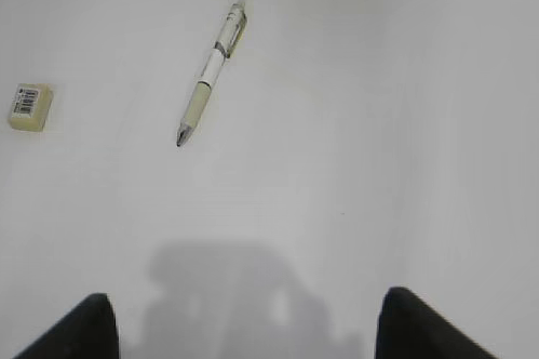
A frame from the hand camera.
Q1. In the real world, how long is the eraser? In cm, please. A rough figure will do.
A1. I'd say 3 cm.

